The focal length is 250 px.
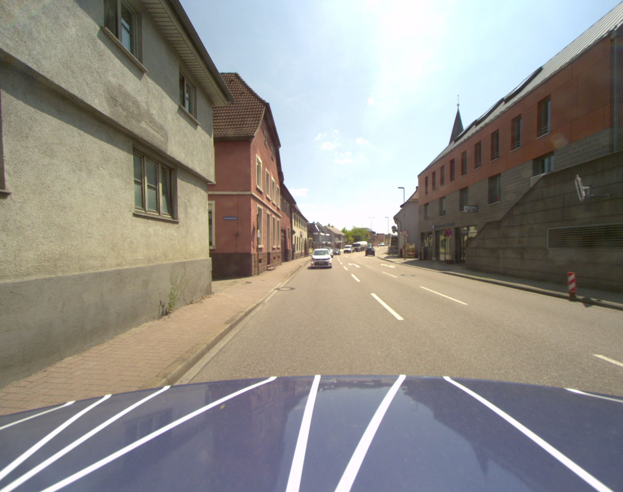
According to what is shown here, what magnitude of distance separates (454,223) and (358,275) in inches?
453

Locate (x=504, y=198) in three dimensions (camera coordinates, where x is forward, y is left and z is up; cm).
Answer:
(1482, -1160, 287)

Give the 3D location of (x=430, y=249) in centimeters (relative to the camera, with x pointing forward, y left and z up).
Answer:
(2592, -1248, -36)

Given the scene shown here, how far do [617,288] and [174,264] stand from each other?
12432 mm

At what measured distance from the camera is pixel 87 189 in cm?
363

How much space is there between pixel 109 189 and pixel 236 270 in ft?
27.4

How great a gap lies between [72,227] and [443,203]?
82.9ft

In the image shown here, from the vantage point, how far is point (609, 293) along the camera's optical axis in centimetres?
752

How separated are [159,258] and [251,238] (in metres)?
7.04

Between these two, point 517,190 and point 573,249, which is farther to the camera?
point 517,190

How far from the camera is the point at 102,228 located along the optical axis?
384 centimetres

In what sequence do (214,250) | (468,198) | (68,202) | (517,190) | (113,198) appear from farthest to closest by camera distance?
(468,198) > (517,190) > (214,250) > (113,198) > (68,202)

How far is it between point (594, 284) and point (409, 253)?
79.6 ft

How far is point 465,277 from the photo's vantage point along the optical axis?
12.3 meters

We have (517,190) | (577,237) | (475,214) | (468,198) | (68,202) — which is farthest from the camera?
(468,198)

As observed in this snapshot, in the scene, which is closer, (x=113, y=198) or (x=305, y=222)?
(x=113, y=198)

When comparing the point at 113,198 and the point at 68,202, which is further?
the point at 113,198

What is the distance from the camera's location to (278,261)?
19.9 metres

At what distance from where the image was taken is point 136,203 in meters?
4.75

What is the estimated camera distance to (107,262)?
3.87 m

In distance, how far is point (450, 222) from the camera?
21207 millimetres

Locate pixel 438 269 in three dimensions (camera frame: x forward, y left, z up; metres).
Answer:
(17.04, -8.82, -1.63)

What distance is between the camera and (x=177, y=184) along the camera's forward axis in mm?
5950
